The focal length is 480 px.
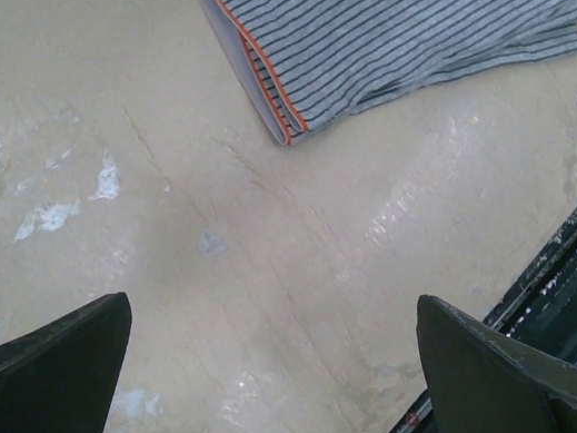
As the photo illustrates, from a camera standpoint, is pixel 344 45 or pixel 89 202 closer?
pixel 89 202

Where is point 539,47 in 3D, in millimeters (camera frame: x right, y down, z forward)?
(175, -118, 333)

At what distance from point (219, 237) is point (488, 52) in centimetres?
21.9

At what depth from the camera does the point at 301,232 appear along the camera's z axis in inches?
12.15

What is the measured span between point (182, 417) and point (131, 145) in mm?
172

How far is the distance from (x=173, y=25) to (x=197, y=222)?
0.388 feet

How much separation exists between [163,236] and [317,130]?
0.115m

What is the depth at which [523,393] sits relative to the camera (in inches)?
3.10

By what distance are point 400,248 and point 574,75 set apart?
7.04 inches

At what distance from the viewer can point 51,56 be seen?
0.276 m

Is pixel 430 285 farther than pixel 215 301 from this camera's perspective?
Yes

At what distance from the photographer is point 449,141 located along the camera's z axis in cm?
32.5

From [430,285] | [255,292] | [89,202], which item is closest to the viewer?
[89,202]

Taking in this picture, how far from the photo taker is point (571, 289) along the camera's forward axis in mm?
344

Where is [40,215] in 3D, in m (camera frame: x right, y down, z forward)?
(-0.144, -0.001, 0.280)

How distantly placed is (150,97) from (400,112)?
159mm

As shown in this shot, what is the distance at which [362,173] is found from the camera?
31.4 cm

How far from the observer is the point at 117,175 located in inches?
11.27

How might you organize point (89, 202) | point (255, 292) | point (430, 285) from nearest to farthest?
1. point (89, 202)
2. point (255, 292)
3. point (430, 285)

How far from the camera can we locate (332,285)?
31.4 cm

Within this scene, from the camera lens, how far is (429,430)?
0.331 m

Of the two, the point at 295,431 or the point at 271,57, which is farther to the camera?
the point at 295,431

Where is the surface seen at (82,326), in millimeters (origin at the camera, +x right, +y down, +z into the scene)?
(-50, 27, 115)
